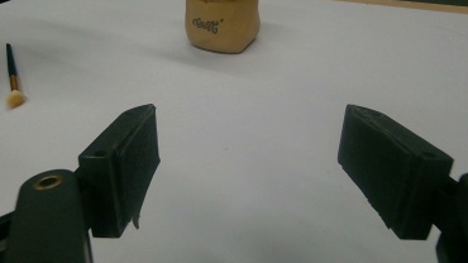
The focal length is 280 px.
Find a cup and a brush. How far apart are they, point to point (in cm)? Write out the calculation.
Cup: pixel (223, 6), depth ≈ 26.6 cm
Brush: pixel (13, 80), depth ≈ 28.2 cm
Difference in the image plane ≈ 22.8 cm
Depth difference = 28.2 − 26.6 = 1.6 cm
Straight-line distance = √(difference in the image plane² + depth difference²) = √(22.8² + 1.6²) = 22.9 cm
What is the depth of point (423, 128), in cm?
19.8
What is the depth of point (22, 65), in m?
0.318
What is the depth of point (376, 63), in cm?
26.8
